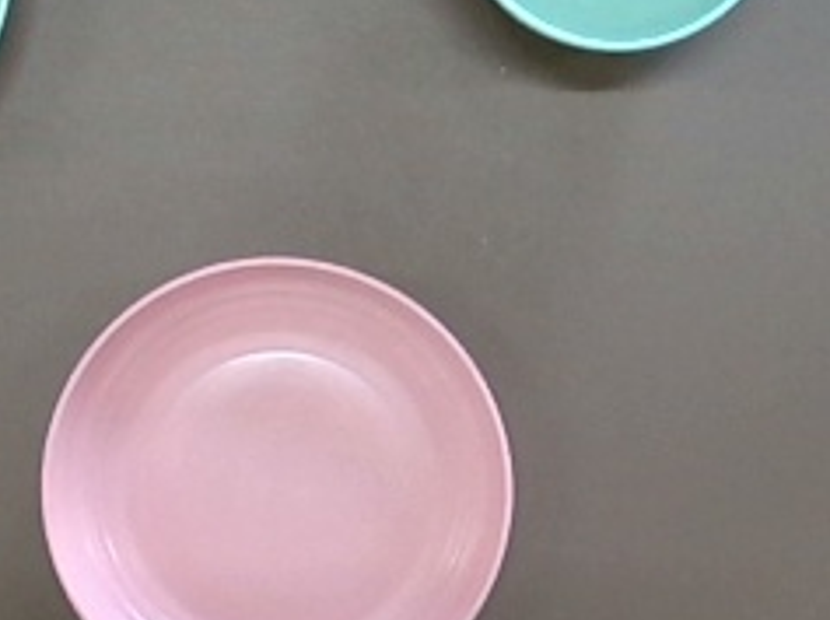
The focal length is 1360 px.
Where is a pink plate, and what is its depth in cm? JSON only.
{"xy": [274, 450], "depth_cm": 59.5}
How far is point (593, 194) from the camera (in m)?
0.59
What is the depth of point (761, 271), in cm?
59.0
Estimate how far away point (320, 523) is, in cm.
59.8
